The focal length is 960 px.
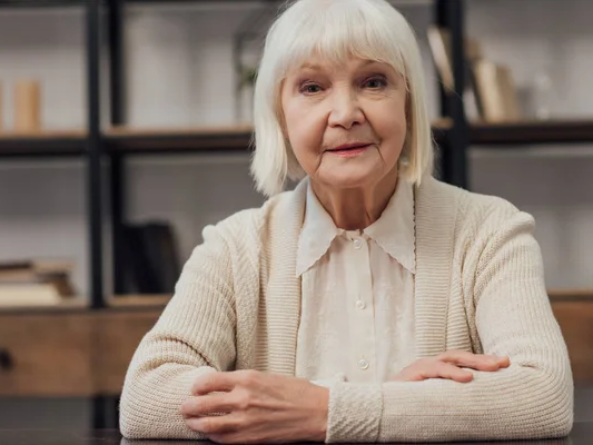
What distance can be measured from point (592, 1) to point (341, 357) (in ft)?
7.13

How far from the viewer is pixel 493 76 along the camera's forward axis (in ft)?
9.64

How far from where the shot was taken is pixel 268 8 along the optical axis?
10.7 ft

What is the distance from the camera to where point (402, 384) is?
1.21 metres

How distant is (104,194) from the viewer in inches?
124

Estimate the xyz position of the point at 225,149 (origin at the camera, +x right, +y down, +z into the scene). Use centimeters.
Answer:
(-24, -24, 321)

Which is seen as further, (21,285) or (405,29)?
(21,285)

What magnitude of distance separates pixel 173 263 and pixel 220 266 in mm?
1640

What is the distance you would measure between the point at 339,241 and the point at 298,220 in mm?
78

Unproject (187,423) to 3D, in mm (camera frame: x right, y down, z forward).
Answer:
(-138, 254, 1211)

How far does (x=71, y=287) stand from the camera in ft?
10.2

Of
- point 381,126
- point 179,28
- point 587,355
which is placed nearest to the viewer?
point 381,126

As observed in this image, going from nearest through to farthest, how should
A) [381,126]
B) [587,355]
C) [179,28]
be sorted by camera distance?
[381,126] < [587,355] < [179,28]

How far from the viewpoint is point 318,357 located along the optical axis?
1.50 metres

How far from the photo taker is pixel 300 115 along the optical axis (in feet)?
4.74

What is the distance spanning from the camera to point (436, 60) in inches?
117

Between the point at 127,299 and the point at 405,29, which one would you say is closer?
the point at 405,29

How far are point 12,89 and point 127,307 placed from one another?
0.94 meters

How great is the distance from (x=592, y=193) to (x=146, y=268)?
1507 mm

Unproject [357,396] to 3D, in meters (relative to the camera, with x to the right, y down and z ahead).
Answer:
(0.07, 0.21, 1.17)

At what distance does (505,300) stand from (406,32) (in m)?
0.43

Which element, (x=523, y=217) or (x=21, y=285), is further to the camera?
(x=21, y=285)

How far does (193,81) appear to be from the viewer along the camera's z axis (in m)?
3.30
